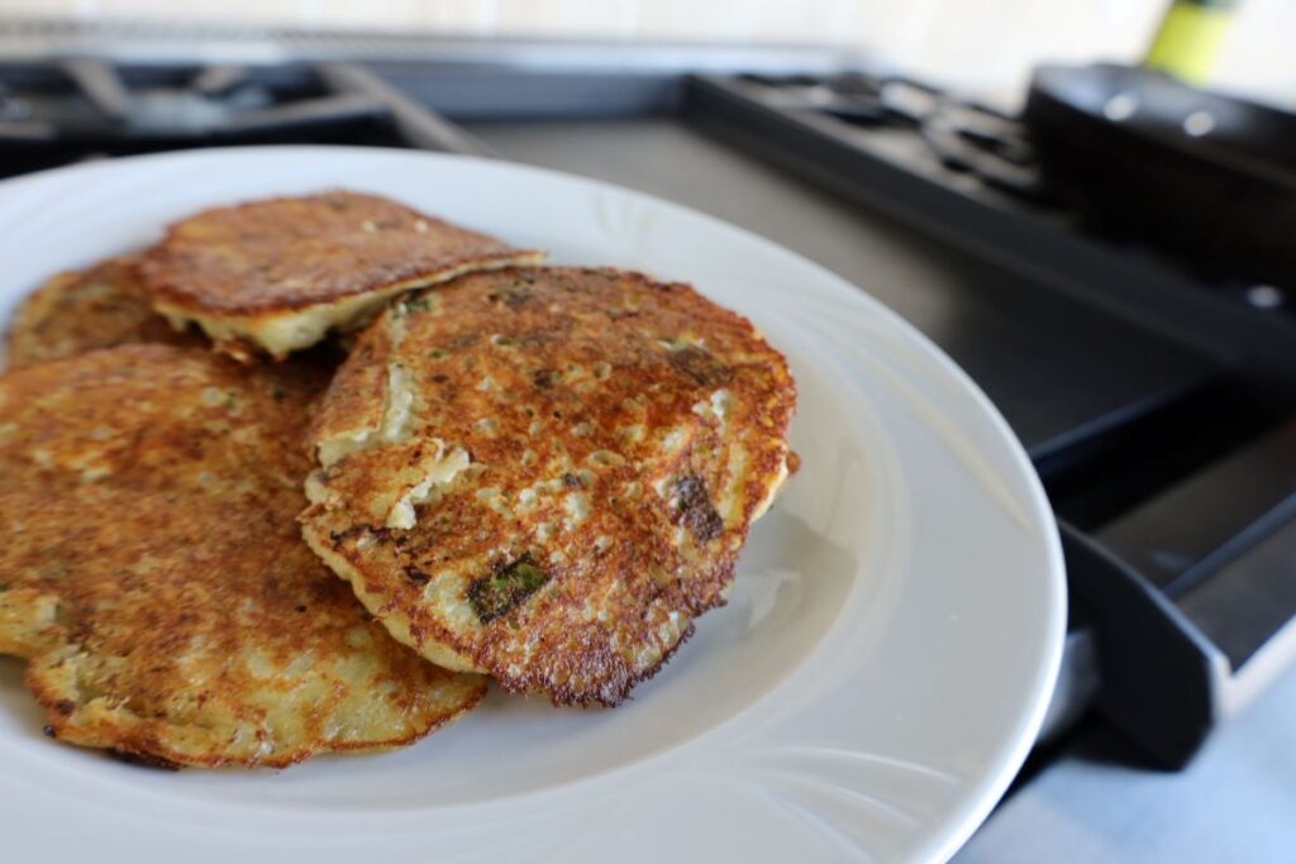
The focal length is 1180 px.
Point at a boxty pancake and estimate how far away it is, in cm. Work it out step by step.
Position in the image: (547, 471)
Edge pixels: (306, 536), (792, 404)
Size in the image = sqrt((792 - 306)^2 + (536 - 404)^2) = 504 px
Real size ≈ 9.5 cm
Distance = focal length * real size / size in the image = 1180 * 9.5 / 504 = 22.2 cm
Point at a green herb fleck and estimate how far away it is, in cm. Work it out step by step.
Position in the image: (505, 588)
Edge pixels: (473, 609), (539, 568)
Size in the image = sqrt((539 - 473)^2 + (609 - 568)^2) = 78 px
Real size ≈ 1.4 cm
Distance = focal length * real size / size in the image = 1180 * 1.4 / 78 = 21.2 cm
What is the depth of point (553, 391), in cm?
23.3
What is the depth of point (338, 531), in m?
0.21
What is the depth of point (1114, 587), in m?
0.24
